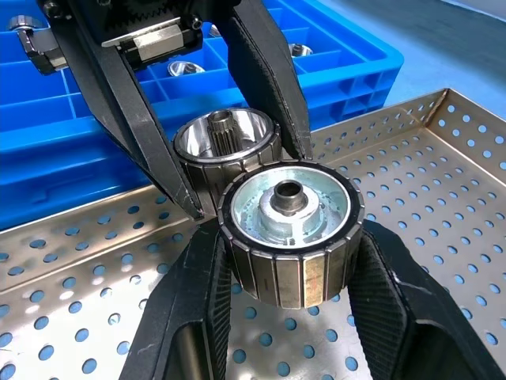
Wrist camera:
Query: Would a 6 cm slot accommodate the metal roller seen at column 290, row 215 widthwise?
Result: yes
